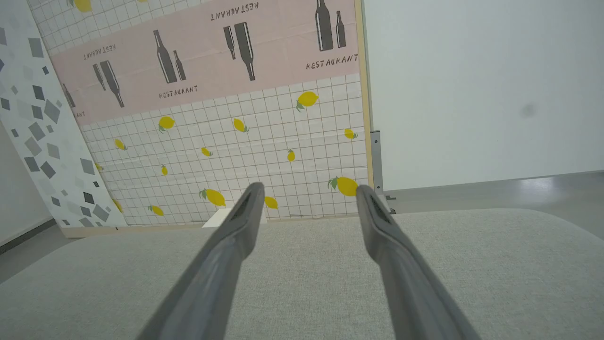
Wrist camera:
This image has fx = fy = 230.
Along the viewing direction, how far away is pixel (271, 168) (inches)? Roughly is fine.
37 inches.
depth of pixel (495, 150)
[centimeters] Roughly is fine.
93 centimeters.
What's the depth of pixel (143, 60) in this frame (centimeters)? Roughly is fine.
87 centimeters.
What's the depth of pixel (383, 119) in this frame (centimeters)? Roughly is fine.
96 centimeters.
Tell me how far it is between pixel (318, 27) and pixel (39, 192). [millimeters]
1717 millimeters.
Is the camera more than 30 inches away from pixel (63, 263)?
Nope.
